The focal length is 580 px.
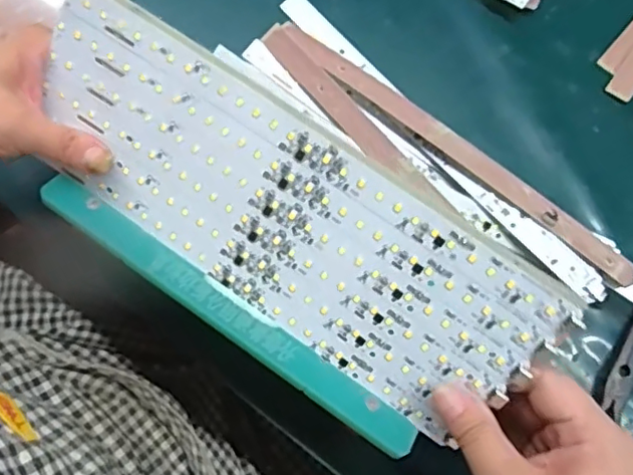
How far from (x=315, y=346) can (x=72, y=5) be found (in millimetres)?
212

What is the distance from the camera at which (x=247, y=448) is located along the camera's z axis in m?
0.48

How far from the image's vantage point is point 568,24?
1.415 feet

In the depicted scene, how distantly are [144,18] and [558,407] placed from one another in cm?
26.2

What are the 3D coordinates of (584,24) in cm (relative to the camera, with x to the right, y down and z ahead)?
(19.2, -15.4, 43.2)

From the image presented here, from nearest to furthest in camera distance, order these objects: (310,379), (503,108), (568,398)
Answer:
(568,398)
(310,379)
(503,108)

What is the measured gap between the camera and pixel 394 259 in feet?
0.92

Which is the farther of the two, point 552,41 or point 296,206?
point 552,41

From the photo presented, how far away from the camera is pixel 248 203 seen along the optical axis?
0.964 feet

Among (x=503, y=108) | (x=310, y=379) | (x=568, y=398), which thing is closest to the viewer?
(x=568, y=398)

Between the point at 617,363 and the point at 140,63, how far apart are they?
0.33 metres

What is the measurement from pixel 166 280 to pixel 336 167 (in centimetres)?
11.0

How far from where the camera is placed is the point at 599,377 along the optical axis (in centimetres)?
38.1

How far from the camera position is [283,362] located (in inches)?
11.89

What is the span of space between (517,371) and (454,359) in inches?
1.10

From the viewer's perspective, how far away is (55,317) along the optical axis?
46.0 centimetres

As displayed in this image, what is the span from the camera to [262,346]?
303mm

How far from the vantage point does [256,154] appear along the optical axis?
282mm

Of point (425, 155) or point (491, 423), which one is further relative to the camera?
point (425, 155)

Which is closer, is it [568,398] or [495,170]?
[568,398]

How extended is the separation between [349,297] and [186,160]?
109 millimetres

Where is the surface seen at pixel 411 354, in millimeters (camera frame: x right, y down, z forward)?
(47, 58, 294)

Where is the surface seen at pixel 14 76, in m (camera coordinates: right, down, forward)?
(-0.155, -0.082, 0.286)
